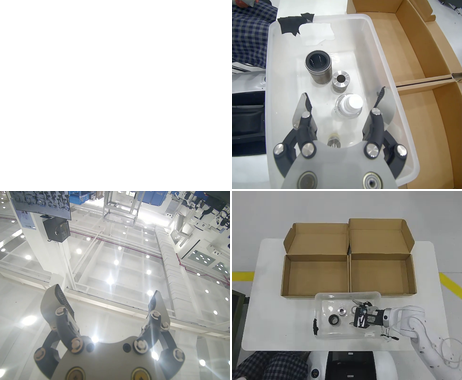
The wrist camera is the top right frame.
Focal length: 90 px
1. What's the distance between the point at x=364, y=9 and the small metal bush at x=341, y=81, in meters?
Roughly 0.306m.
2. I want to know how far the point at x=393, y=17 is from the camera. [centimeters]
About 31.0cm.
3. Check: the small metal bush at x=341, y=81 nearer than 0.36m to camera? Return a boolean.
true
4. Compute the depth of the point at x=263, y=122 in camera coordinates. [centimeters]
Estimated at 45.9cm.
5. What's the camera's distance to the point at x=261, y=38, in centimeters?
It's roughly 31.0cm from the lens.
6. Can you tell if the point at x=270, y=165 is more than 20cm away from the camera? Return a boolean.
false
